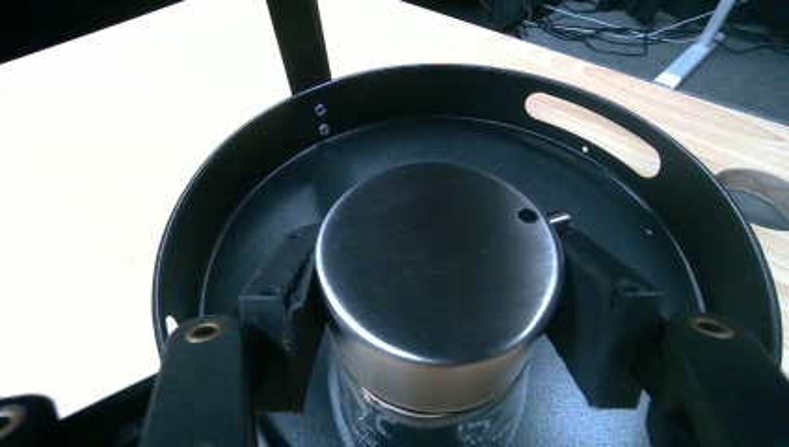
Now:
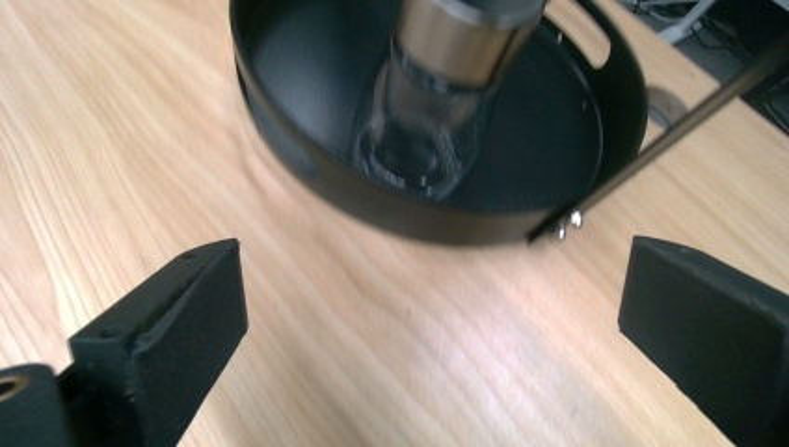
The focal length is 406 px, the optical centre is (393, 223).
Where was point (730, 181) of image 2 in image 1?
out of view
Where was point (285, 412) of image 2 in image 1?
out of view
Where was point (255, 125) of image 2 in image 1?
hidden
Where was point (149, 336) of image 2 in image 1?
on the gripper
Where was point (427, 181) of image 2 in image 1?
out of view
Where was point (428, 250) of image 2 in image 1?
out of view
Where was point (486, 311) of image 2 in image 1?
out of view
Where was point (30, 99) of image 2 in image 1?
out of view
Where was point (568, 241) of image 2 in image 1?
out of view
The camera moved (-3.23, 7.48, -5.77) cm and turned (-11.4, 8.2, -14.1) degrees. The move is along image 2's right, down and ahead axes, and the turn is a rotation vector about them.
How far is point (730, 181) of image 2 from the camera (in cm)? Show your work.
Match in image 1: out of view, so can't triangulate
Depth ≈ 29.2 cm
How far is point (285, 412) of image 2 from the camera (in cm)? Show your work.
Match in image 1: out of view, so can't triangulate
Depth ≈ 16.1 cm
